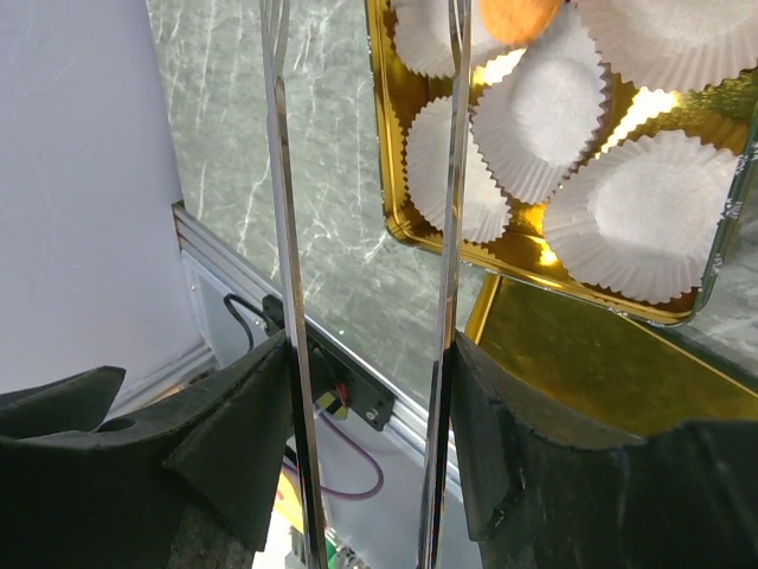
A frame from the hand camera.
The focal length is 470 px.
Tell me where the round orange cookie is, measured from the fingertips: x, y, z in m, camera axes x right, y down, z forward. -> (0.061, -0.135, 0.057)
